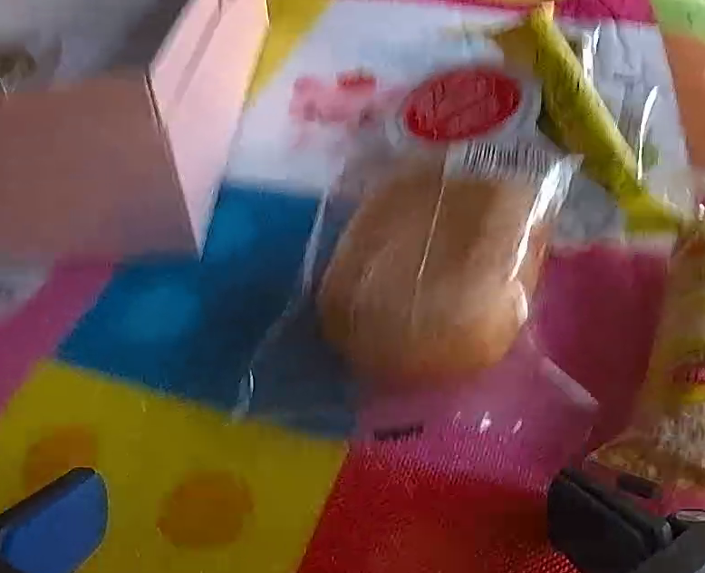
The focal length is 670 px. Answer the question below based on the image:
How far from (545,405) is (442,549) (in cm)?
5.1

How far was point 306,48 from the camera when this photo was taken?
334 mm

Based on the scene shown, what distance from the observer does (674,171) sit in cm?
24.6

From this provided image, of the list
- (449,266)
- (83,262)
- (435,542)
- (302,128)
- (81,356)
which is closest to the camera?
(435,542)

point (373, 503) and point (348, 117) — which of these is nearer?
point (373, 503)

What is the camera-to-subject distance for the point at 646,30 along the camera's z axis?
0.344m

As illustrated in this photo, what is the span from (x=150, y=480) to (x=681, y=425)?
0.133 m

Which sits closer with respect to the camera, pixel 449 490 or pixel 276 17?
pixel 449 490

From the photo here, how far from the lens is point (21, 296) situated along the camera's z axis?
21.3 centimetres

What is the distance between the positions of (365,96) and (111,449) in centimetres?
19.3

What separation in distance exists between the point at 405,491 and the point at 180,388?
0.069 meters

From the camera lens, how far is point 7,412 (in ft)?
0.580

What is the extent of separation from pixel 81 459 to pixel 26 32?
29.4cm

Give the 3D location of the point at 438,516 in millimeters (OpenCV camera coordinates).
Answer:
(20, 53, 151)

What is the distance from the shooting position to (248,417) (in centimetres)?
17.4

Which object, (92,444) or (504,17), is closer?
(92,444)

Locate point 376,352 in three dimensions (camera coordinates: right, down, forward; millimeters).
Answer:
(6, 16, 167)

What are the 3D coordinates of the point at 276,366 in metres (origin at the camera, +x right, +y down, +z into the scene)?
(-0.021, 0.022, 0.187)

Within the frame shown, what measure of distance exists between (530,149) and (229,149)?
11.8cm

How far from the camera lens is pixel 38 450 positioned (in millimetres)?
167

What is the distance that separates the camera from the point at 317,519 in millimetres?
152

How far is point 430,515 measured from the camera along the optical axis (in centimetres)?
15.1

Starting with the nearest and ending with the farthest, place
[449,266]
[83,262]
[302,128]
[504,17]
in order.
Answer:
[449,266], [83,262], [302,128], [504,17]
